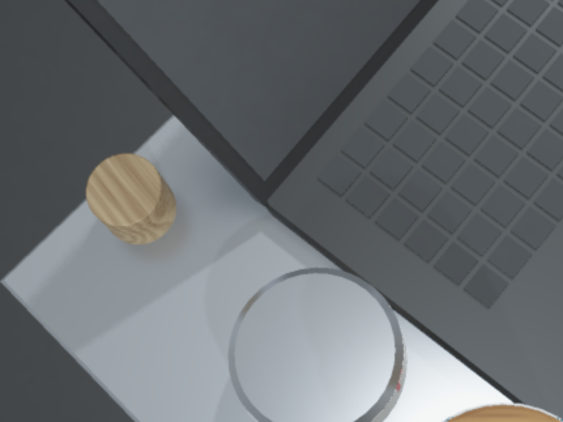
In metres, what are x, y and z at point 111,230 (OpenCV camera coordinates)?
(-0.086, 0.010, 0.650)

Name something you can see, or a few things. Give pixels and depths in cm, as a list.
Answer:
- cylinder [131, 199]: 63.7 cm
- laptop [498, 82]: 64.8 cm
- can [318, 358]: 59.6 cm

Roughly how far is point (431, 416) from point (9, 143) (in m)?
1.125

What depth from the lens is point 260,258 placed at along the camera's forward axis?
2.142 feet

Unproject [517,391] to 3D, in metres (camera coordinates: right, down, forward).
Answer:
(0.114, 0.087, 0.600)

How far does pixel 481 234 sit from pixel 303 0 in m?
0.145

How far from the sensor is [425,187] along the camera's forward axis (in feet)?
2.090

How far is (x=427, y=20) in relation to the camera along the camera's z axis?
2.185ft

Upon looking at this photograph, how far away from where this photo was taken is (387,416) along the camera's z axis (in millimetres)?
610

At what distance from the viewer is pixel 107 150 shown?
63.66 inches

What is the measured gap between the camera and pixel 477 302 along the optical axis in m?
0.616

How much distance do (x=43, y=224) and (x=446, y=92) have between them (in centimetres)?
102.6

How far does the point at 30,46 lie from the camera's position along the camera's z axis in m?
1.679

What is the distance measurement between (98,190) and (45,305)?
0.232 ft

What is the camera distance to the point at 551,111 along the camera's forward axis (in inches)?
25.16
